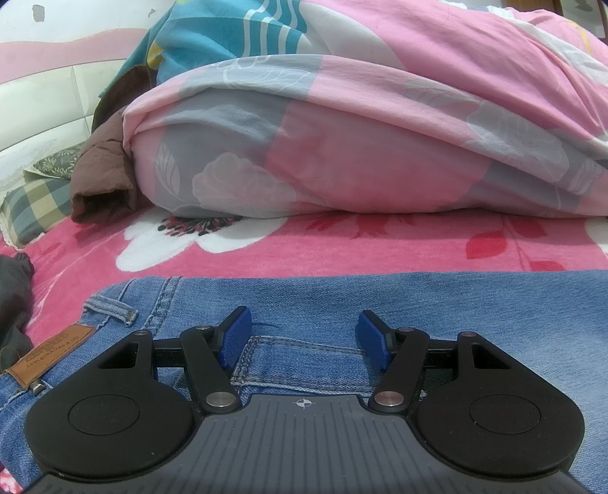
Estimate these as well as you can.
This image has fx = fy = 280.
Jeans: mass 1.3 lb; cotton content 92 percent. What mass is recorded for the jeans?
1.3 lb.
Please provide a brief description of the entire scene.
A pair of blue jeans with a brown waistband patch lies on a pink bed covering with a floral pattern. Behind it is a large bundled quilt in pink, grey, white and blue, with a brown fabric item and checked fabric to the left. A black gripper with blue-tipped fingers extends into the view from the bottom.
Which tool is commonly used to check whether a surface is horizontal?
A spirit level.
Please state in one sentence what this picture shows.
The picture shows a black gripper above a pair of blue jeans on a bed with pink floral bedding and a bundled quilt.
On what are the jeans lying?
On a pink floral bed covering.
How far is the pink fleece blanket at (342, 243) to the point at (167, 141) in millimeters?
~220mm
